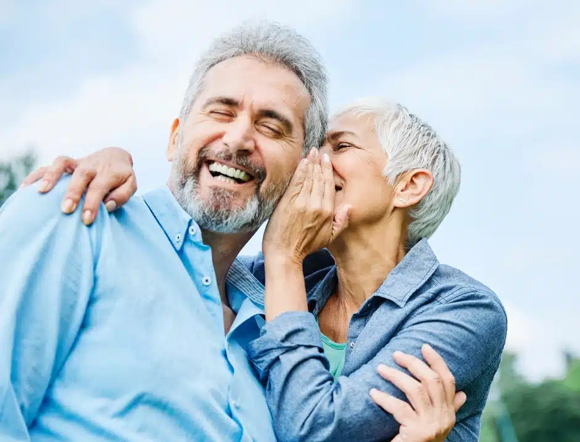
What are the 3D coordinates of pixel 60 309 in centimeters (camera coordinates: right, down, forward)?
(-69, 27, 205)

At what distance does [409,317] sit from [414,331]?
6.1 inches

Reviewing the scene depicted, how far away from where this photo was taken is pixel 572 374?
4784cm

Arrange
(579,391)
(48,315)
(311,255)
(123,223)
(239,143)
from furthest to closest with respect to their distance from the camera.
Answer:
(579,391)
(311,255)
(239,143)
(123,223)
(48,315)

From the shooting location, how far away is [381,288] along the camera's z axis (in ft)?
10.3

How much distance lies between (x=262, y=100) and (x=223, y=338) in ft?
3.59

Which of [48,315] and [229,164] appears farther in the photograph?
[229,164]

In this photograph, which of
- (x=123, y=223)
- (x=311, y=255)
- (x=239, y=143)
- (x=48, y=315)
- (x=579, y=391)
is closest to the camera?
(x=48, y=315)

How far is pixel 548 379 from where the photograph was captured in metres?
44.9

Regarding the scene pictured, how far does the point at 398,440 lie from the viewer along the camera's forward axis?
2.57m

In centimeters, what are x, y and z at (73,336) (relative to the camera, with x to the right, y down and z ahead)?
(-68, 36, 212)

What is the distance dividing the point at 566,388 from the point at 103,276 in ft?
149

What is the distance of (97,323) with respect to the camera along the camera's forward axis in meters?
2.20

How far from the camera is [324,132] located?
358 centimetres

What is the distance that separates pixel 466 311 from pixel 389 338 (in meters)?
0.35

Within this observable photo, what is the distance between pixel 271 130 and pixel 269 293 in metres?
0.74

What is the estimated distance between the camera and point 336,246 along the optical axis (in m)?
3.58

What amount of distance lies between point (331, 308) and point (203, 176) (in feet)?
3.54

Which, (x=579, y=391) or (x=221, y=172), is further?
(x=579, y=391)

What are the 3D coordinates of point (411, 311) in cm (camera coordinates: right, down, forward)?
(54, 40, 298)

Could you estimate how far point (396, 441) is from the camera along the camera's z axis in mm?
2572

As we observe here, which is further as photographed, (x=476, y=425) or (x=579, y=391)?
(x=579, y=391)

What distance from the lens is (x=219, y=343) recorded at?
2.55 meters
